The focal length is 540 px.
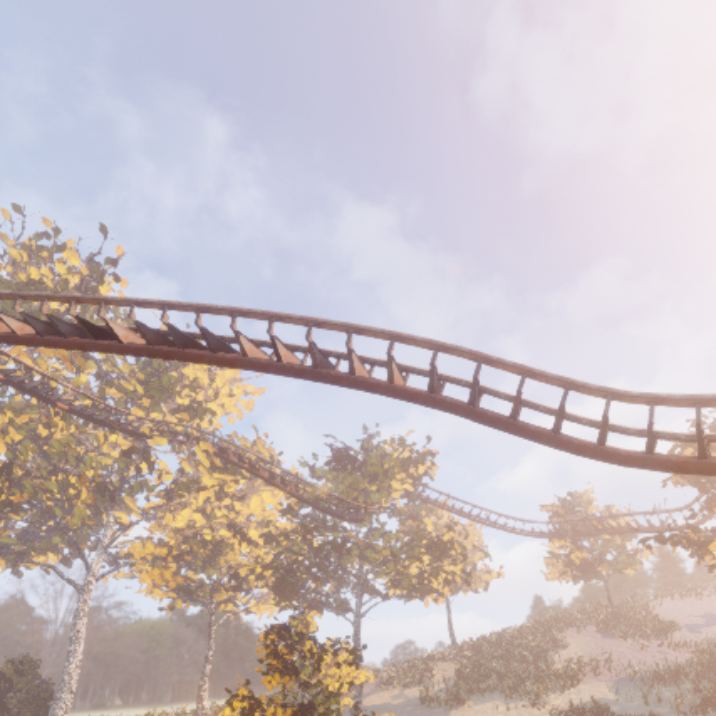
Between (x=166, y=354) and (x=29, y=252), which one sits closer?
(x=166, y=354)

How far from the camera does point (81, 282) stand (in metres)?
50.7

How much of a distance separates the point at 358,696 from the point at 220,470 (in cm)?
1841

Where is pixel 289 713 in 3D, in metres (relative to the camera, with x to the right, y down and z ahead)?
(-2.27, 11.86, 17.09)

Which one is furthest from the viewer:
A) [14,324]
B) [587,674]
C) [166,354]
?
[587,674]

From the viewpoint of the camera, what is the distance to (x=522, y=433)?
35.6ft

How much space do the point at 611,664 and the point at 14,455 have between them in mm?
43284

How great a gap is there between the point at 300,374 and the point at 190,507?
35.1 metres

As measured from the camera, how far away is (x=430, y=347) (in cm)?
1097

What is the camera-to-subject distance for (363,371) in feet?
41.2

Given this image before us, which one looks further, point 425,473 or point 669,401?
point 425,473

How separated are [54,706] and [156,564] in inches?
413

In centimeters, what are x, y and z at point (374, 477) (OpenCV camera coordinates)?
(141, 986, 4288)

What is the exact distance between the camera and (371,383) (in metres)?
11.9

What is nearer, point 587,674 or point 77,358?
point 587,674

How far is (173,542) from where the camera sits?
4216 centimetres

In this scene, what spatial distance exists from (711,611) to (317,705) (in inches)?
1800

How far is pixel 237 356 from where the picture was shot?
1303cm

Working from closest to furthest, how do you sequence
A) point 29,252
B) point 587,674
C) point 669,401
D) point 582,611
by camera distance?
point 669,401
point 587,674
point 29,252
point 582,611

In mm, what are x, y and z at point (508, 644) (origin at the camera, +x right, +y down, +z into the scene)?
(13595, 25960, 45978)

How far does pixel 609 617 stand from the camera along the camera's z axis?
46825mm

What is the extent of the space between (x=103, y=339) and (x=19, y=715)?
34978mm

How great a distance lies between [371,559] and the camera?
34.7 m
